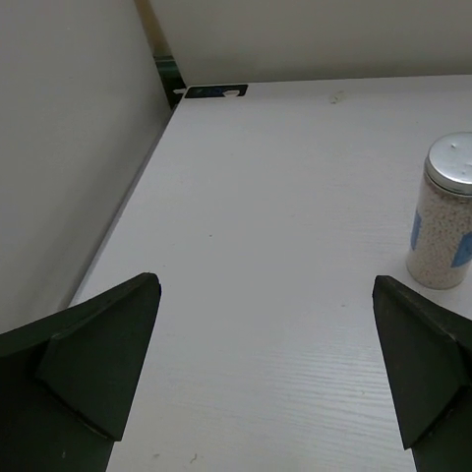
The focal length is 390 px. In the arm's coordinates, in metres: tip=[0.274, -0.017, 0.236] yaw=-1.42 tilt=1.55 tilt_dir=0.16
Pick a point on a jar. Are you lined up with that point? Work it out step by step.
Jar: at (467, 164)
Where the gripper would land if lowered vertically: (305, 423)
Gap right in the image ≈ 0.134 m
Gap up in the image ≈ 0.136 m
Image right, in the arm's axes = (cos(yaw), sin(yaw)) = (cos(-1.42), sin(-1.42)) = (0.150, -0.989)
Image up, in the arm's axes = (-sin(yaw), cos(yaw)) = (0.989, 0.150)
Move = gap right × image right + gap up × image up = 0.134 × (0.150, -0.989) + 0.136 × (0.989, 0.150) = (0.155, -0.112) m
Goal = tip + move = (0.274, -0.017) + (0.155, -0.112) = (0.429, -0.129) m
Length of the move = √(0.155² + (-0.112)²) = 0.191 m
Lined up (within 0.02 m)? 0.191 ≥ 0.02, so no
